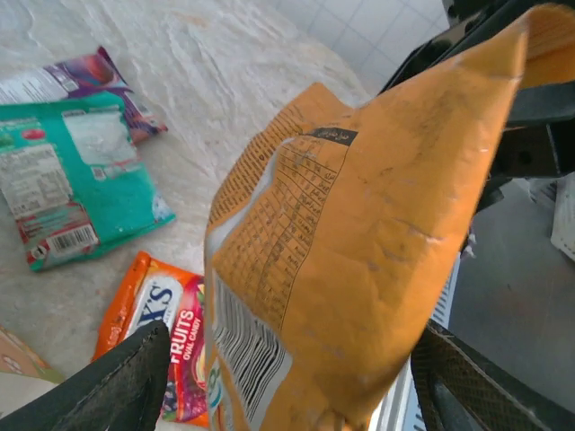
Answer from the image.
(1) depth of the orange packet seen at 359,233
I need it in metres. Leave out the unit.
Solution: 0.069
(2) depth of point 352,379
I need it in metres. Leave out the unit.
Solution: 0.071
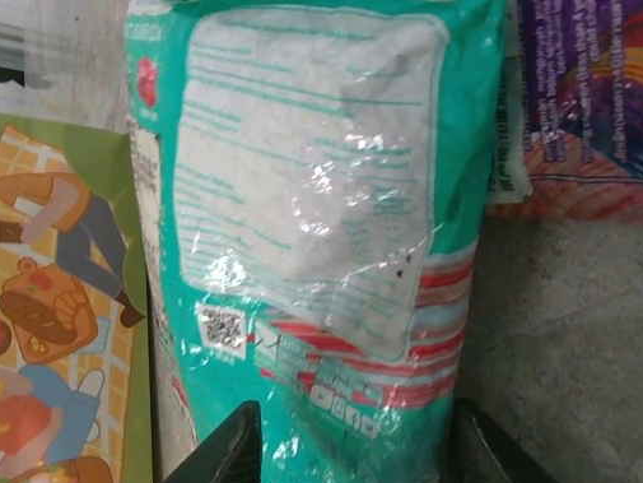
(3) depth of the teal glossy snack packet seen at 317,194
I need it in metres. Leave out the unit.
Solution: 0.078
(4) depth of point 215,221
I need it in metres. Leave out the unit.
Solution: 0.097
